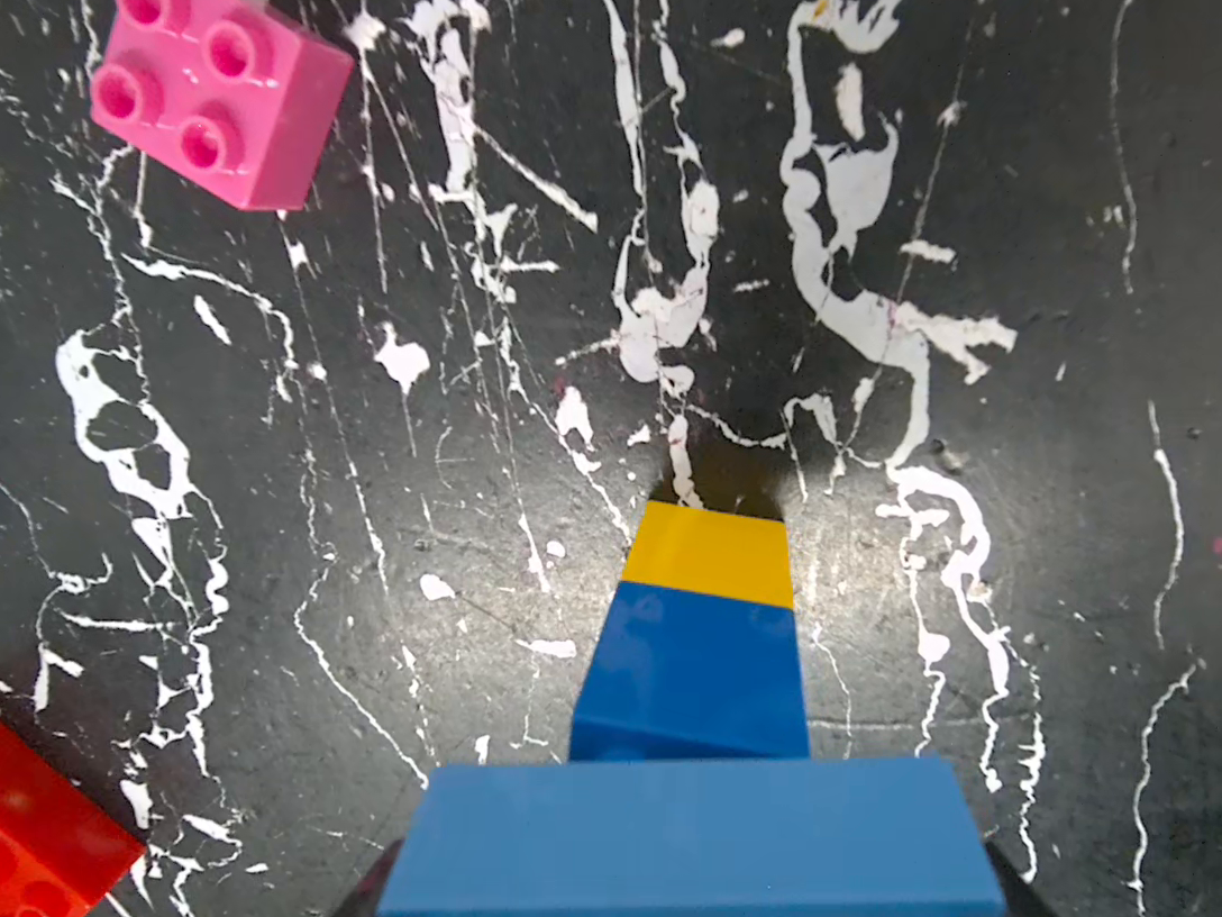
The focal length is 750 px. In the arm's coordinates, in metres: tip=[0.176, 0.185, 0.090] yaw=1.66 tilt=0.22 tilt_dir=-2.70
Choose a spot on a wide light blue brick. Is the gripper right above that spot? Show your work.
Wide light blue brick: at (689, 849)
Spot straight below the gripper: (709, 875)
Gap right in the image ≈ 0.000 m
Gap up in the image ≈ 0.018 m
Image right, in the arm's axes = (cos(yaw), sin(yaw)) = (cos(1.66), sin(1.66)) = (-0.089, 0.996)
Image up, in the arm's axes = (-sin(yaw), cos(yaw)) = (-0.996, -0.089)
Move = gap right * image right + gap up * image up = 0.000 * (-0.089, 0.996) + 0.018 * (-0.996, -0.089) = (-0.018, -0.002) m
New position = tip + move = (0.176, 0.185) + (-0.018, -0.002) = (0.158, 0.183) m
Length of the move = sqrt((-0.018)^2 + (-0.002)^2) = 0.018 m
Lined up (within 0.02 m)? 0.018 < 0.02, so yes
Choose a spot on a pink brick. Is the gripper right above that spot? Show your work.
Pink brick: at (219, 74)
Spot straight below the gripper: (709, 875)
Gap right in the image ≈ -0.092 m
Gap up in the image ≈ 0.098 m
Image right, in the arm's axes = (cos(yaw), sin(yaw)) = (cos(1.66), sin(1.66)) = (-0.089, 0.996)
Image up, in the arm's axes = (-sin(yaw), cos(yaw)) = (-0.996, -0.089)
Move = gap right * image right + gap up * image up = -0.092 * (-0.089, 0.996) + 0.098 * (-0.996, -0.089) = (-0.089, -0.100) m
New position = tip + move = (0.176, 0.185) + (-0.089, -0.100) = (0.087, 0.085) m
Length of the move = sqrt((-0.089)^2 + (-0.100)^2) = 0.134 m
Lined up (within 0.02 m)? 0.134 >= 0.02, so no
